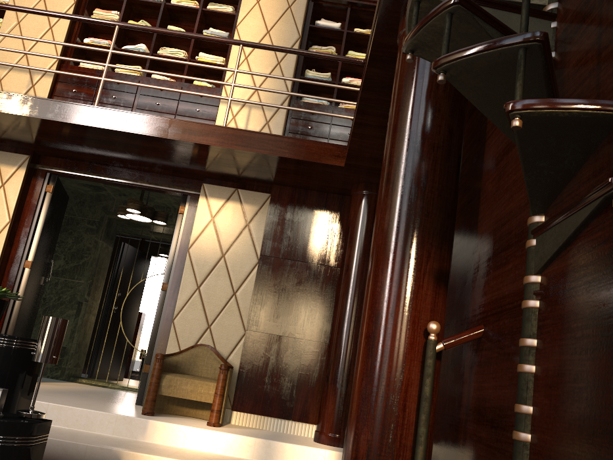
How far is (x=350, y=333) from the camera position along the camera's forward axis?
165 inches

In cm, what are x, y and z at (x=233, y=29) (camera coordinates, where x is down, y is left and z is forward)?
(-187, 68, 545)

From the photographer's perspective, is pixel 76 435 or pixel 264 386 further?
pixel 264 386

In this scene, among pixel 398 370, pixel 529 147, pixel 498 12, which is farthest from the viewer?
pixel 398 370

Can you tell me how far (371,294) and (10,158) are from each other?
13.3ft

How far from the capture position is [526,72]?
1.39m

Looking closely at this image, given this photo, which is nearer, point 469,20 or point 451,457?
point 469,20

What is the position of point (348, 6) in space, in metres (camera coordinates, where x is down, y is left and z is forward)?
(-2.12, -0.40, 5.53)

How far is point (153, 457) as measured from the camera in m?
3.27

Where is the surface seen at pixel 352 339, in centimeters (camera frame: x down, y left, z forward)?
(78, -33, 418)

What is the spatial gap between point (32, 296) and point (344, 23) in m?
3.90

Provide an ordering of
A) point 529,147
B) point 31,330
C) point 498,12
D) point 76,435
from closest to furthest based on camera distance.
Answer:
point 529,147
point 498,12
point 76,435
point 31,330

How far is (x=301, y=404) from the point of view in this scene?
442 centimetres

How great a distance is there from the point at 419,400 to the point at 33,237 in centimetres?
409

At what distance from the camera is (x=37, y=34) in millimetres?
5260

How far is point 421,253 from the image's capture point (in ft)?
6.85

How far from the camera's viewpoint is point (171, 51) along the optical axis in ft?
17.7

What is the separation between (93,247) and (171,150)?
251 cm

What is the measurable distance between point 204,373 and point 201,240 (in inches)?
42.6

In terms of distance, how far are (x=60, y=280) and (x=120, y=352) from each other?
1.01 metres

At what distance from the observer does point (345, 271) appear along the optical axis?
435cm

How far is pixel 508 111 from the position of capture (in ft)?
4.19

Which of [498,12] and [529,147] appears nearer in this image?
[529,147]
